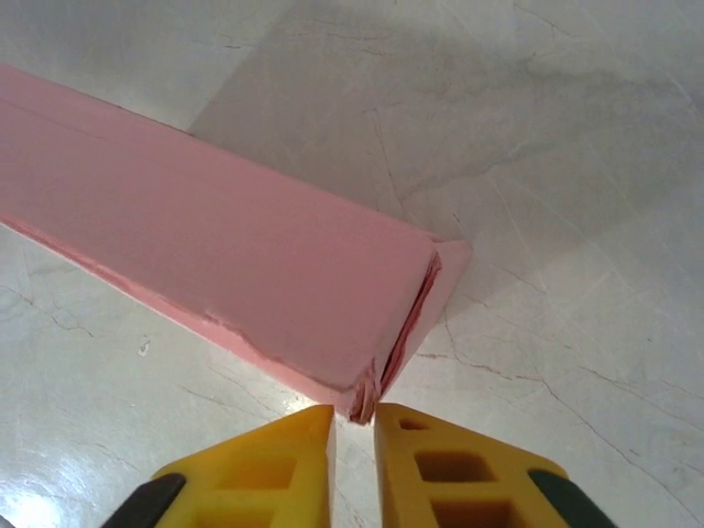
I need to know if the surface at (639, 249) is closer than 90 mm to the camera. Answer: No
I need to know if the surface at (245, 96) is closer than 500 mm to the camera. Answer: Yes
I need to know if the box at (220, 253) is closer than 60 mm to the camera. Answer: No
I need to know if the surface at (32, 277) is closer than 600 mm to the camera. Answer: Yes
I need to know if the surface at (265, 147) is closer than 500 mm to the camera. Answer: Yes
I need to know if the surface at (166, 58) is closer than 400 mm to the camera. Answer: Yes
